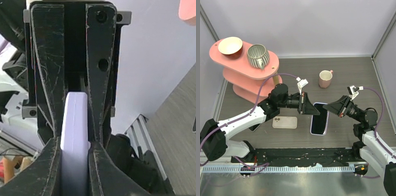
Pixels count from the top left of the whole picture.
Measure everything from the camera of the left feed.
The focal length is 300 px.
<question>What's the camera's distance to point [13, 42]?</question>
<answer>About 32.0 cm from the camera.</answer>
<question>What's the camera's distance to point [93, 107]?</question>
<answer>About 19.0 cm from the camera.</answer>
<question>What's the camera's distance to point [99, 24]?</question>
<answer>About 20.2 cm from the camera.</answer>
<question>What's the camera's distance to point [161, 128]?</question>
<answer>About 73.3 cm from the camera.</answer>
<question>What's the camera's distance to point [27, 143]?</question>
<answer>About 91.5 cm from the camera.</answer>
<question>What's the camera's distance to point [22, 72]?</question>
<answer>About 35.3 cm from the camera.</answer>
